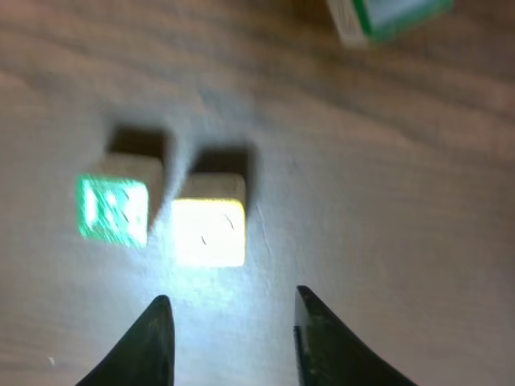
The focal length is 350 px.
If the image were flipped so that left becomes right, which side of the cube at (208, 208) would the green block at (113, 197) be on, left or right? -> Right.
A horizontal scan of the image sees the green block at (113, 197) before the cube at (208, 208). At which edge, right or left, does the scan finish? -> Right.
